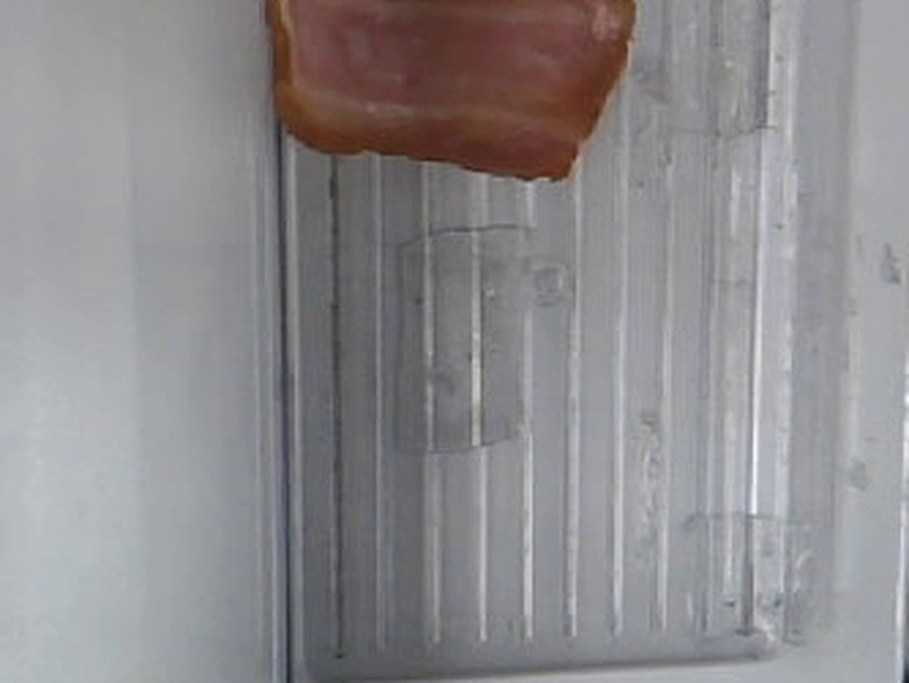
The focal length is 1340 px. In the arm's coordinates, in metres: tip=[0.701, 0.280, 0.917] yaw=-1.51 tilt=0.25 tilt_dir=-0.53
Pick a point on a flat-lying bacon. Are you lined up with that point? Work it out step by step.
Flat-lying bacon: pixel (473, 58)
Spot straight below the gripper: (245, 308)
Offset right in the picture ≈ 0.049 m
Offset up in the picture ≈ 0.056 m
Picture right, in the arm's axes = (cos(yaw), sin(yaw)) = (cos(-1.51), sin(-1.51)) = (0.061, -0.998)
Picture up, in the arm's axes = (-sin(yaw), cos(yaw)) = (0.998, 0.061)
Move = offset right × picture right + offset up × picture up = 0.049 × (0.061, -0.998) + 0.056 × (0.998, 0.061) = (0.059, -0.045) m
New position = tip + move = (0.701, 0.280) + (0.059, -0.045) = (0.760, 0.235) m
Distance to move = √(0.059² + (-0.045)²) = 0.074 m
Lined up (within 0.02 m)? 0.074 ≥ 0.02, so no
